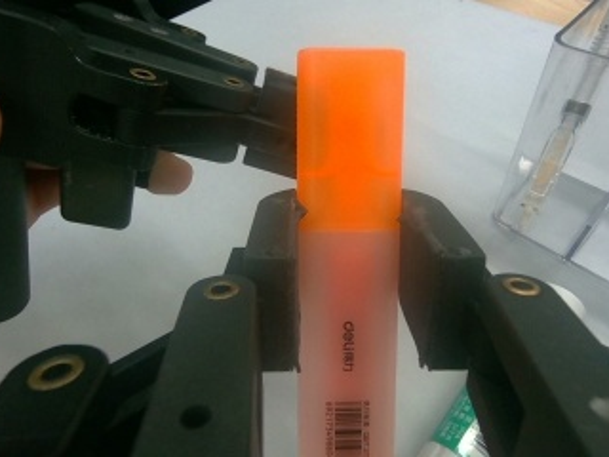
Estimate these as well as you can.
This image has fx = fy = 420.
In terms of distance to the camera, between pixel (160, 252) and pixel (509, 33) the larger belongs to pixel (509, 33).
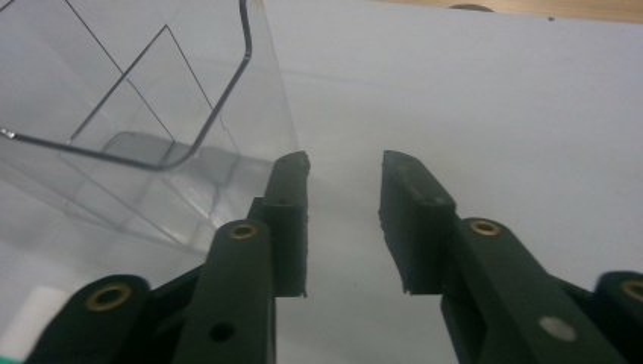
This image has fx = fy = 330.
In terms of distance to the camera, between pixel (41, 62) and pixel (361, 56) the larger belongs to pixel (361, 56).
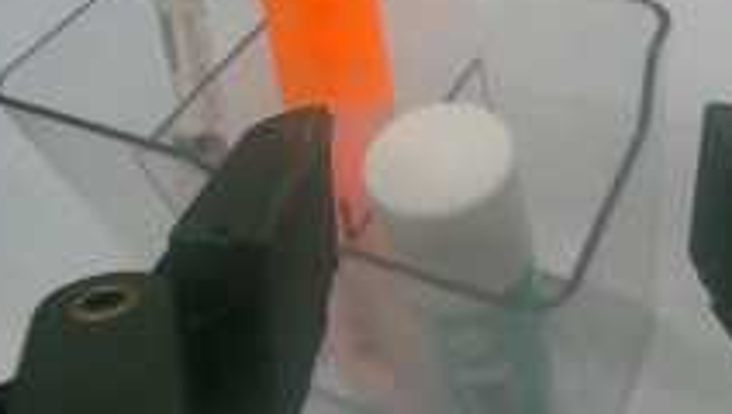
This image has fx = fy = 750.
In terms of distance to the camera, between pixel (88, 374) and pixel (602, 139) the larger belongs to pixel (602, 139).
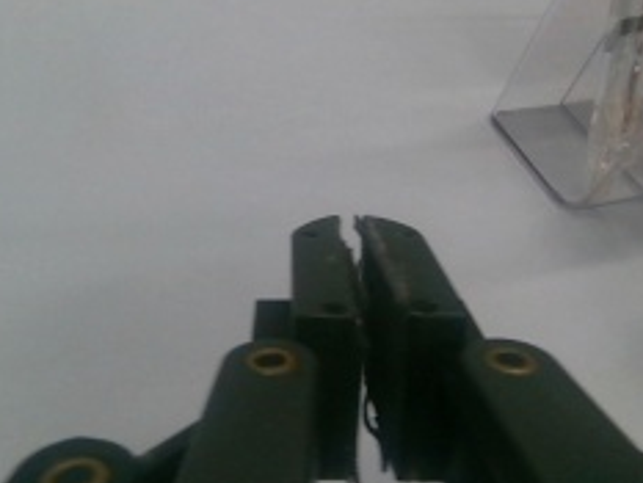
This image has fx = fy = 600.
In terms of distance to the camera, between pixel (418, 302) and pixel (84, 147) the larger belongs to pixel (84, 147).
